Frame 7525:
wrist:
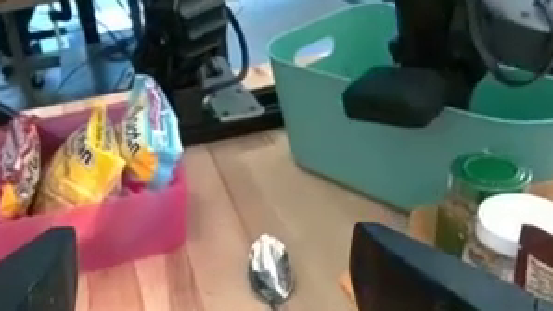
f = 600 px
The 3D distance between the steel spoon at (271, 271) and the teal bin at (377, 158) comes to 13.7 cm.
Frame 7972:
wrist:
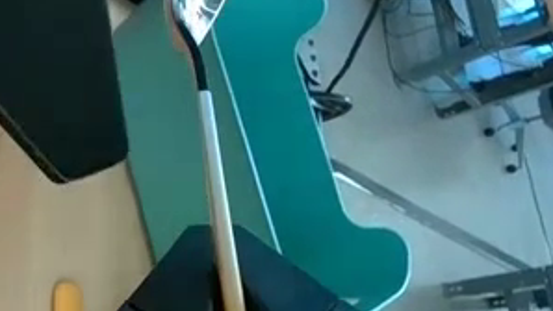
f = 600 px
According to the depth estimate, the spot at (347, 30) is 317.0 cm from the camera.
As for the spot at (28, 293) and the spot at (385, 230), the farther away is the spot at (385, 230).
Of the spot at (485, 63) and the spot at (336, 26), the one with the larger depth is the spot at (485, 63).
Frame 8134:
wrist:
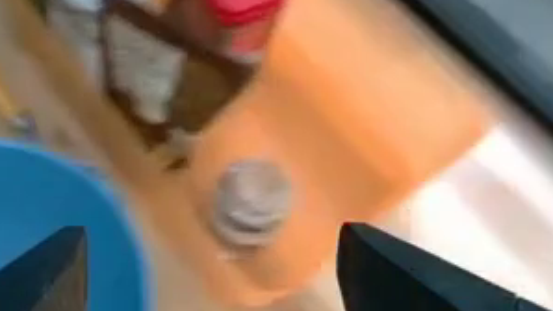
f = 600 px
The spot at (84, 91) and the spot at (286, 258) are 15.2 cm apart.
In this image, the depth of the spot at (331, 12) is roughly 46.6 cm.
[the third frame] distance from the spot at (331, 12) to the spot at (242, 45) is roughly 13.7 cm
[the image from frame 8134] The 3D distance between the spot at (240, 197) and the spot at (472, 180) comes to 19.0 cm.
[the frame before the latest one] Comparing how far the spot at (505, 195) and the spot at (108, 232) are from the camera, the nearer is the spot at (108, 232).
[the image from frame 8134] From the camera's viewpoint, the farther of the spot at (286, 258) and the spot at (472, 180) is the spot at (472, 180).
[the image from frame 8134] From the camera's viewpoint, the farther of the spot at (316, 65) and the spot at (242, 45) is the spot at (316, 65).
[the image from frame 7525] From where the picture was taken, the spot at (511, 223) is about 34.8 cm away.
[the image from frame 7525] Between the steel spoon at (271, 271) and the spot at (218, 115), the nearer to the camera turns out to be the steel spoon at (271, 271).
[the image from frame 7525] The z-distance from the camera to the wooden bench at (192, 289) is 46.5 cm.
